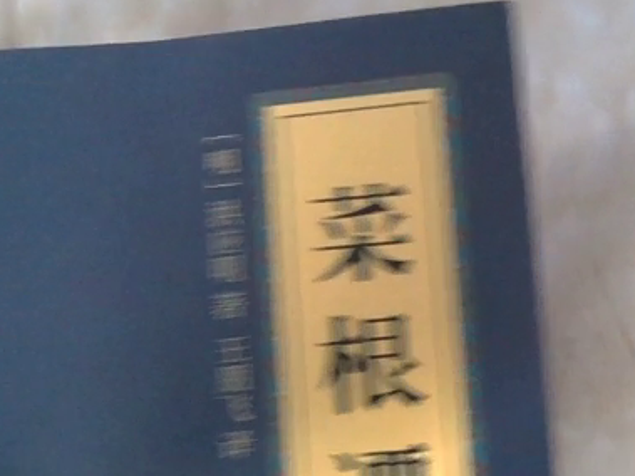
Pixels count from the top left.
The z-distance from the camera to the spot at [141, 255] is 4.8 inches.
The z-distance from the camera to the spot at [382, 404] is 4.3 inches.
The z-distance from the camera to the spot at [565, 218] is 6.8 inches.
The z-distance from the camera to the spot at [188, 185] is 4.8 inches.
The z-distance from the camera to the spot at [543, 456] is 4.1 inches.
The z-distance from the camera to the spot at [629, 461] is 6.3 inches.
